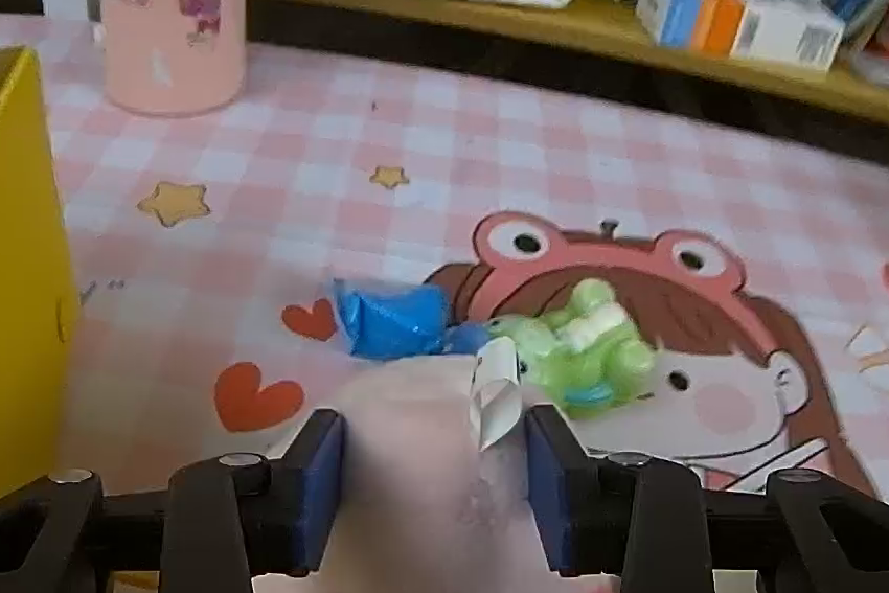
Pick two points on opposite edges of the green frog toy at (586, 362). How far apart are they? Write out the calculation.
True size: about 4.5 cm
Edge pixels: (550, 309), (617, 408)
Size in the image = sqrt((617 - 550)^2 + (408 - 309)^2) = 120 px
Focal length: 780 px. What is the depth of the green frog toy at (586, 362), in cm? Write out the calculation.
Depth = focal length * true size / size in the image = 780 * 4.5 / 120 = 29.2 cm
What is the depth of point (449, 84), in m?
0.49
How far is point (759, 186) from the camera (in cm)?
45.4
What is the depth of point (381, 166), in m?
0.41
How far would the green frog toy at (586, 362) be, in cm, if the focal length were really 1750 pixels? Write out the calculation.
Depth = focal length * true size / size in the image = 1750 * 4.5 / 120 = 65.6 cm
